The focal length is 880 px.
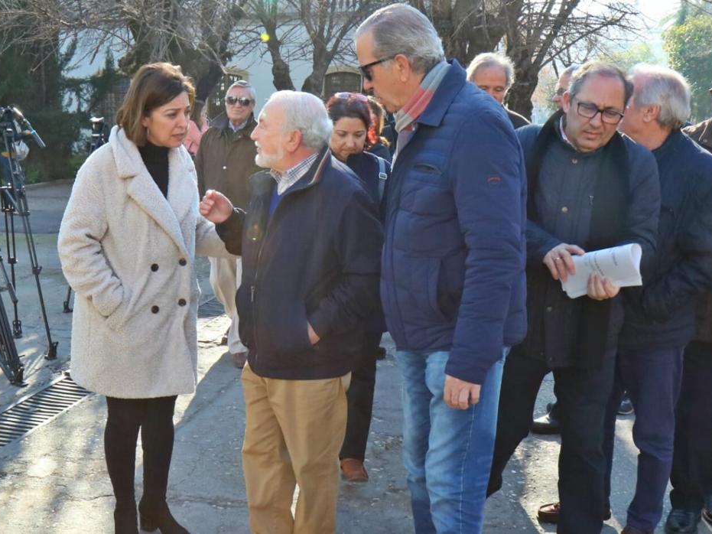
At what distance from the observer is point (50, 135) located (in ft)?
65.9

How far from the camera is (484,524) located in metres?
3.69

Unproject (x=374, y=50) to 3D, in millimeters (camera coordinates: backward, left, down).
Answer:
(-2605, -55, -641)

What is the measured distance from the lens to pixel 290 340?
9.60ft

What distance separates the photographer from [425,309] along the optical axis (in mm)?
2630

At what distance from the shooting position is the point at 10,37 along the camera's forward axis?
1896 cm

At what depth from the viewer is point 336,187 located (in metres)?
2.95

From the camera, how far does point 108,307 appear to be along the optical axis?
320cm

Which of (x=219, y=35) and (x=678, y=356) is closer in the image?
(x=678, y=356)

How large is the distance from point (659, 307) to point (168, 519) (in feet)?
6.75

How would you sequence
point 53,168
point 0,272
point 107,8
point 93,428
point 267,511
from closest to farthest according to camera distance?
point 267,511 → point 93,428 → point 0,272 → point 107,8 → point 53,168

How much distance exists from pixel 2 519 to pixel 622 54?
37.9 ft

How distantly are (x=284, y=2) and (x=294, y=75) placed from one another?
42.1ft

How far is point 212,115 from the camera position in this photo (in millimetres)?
19255

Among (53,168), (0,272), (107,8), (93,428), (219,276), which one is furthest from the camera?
(53,168)

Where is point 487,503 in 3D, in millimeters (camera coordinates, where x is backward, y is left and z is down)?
(-3911, -589, 1060)

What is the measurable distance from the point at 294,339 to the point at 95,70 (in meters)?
21.3

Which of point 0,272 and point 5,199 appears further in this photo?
point 0,272

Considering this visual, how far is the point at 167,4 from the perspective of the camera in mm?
11415

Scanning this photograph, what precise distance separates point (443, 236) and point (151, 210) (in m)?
1.20

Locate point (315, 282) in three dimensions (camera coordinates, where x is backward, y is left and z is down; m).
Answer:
(-2.97, 0.14, 0.05)

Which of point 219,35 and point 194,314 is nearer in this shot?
point 194,314

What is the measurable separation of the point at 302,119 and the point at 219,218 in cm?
54
